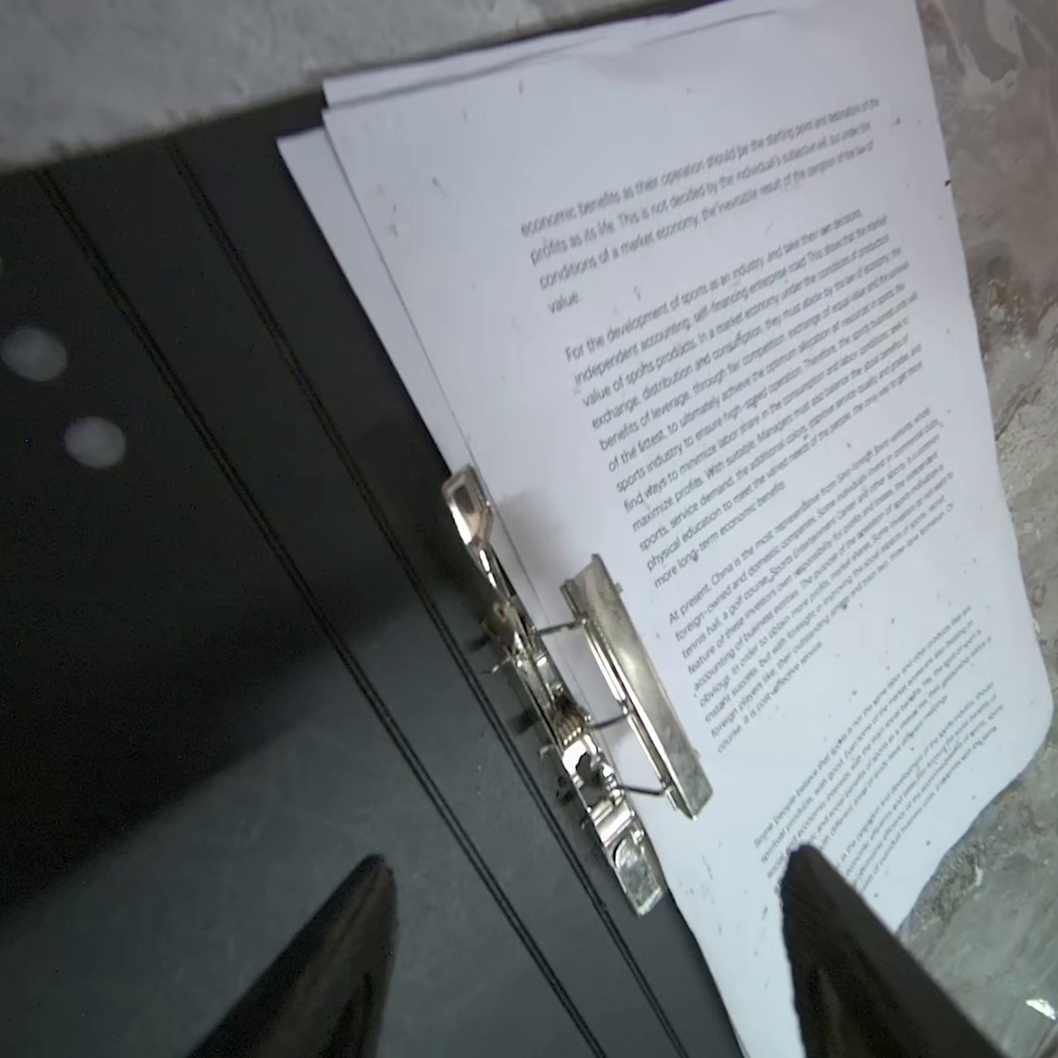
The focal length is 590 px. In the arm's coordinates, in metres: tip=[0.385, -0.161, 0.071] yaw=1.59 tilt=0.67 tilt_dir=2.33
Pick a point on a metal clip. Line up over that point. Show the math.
Metal clip: at (635, 697)
Going straight down, the gripper lands at: (466, 766)
Offset right in the picture ≈ 0.034 m
Offset up in the picture ≈ 0.015 m
Picture right, in the arm's axes = (cos(yaw), sin(yaw)) = (cos(1.59), sin(1.59)) = (-0.019, 1.000)
Picture up, in the arm's axes = (-sin(yaw), cos(yaw)) = (-1.000, -0.019)
Move = offset right × picture right + offset up × picture up = 0.034 × (-0.019, 1.000) + 0.015 × (-1.000, -0.019) = (-0.016, 0.034) m
Target = tip + move = (0.385, -0.161) + (-0.016, 0.034) = (0.369, -0.127) m
Length of the move = √((-0.016)² + 0.034²) = 0.038 m
Already lined up (within 0.02 m)? 0.038 ≥ 0.02, so no
